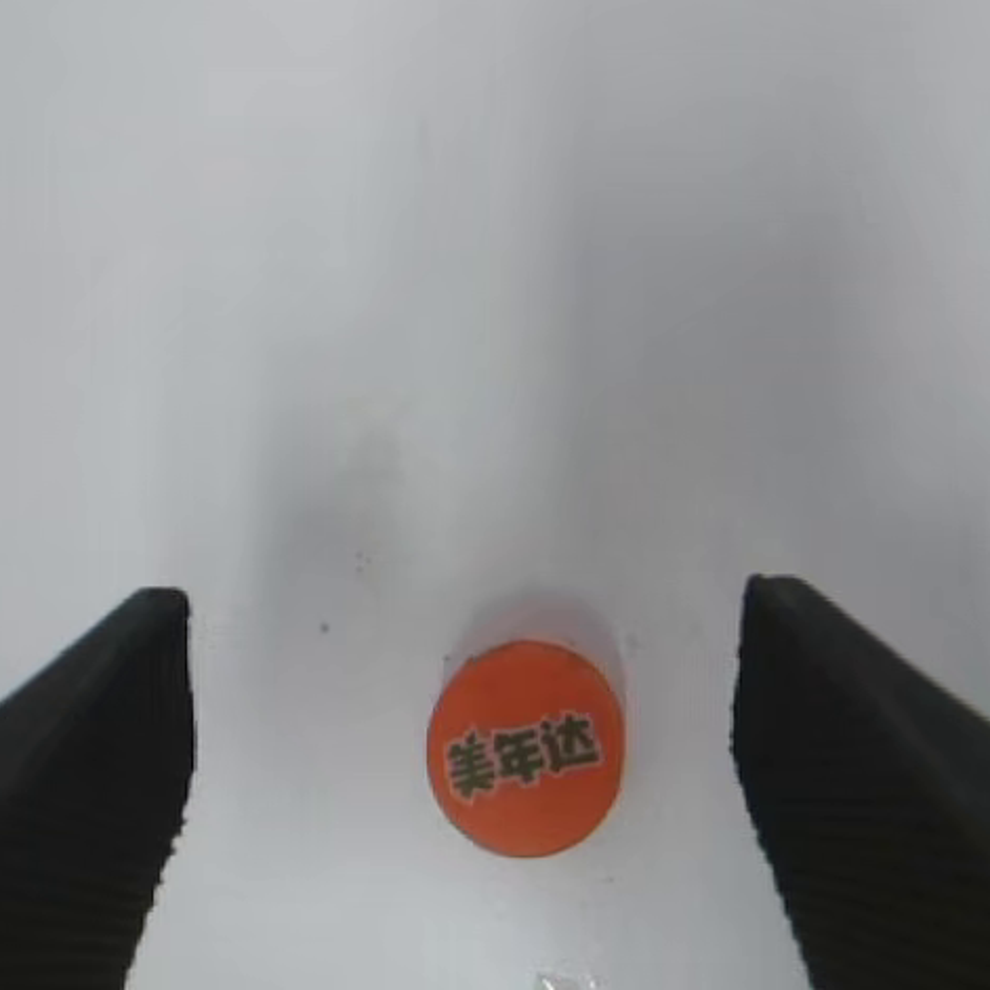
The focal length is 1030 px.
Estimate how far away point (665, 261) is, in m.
0.160
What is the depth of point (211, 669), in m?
0.167
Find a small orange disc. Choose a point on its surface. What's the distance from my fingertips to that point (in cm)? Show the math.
Where the fingertips would meet: at (467, 663), depth: about 12.1 cm
Small orange disc: at (526, 722), depth: about 14.7 cm
Forward = object depth - fingertip depth = 14.7 - 12.1 = 2.6 cm
Right of the fingertips: about 0.8 cm
Down from the fingertips: about 1.4 cm
Straight-line distance = sqrt(forward^2 + right^2 + down^2) = sqrt(2.6^2 + 0.8^2 + 1.4^2) = 3.1 cm
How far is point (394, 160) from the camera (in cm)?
16.6
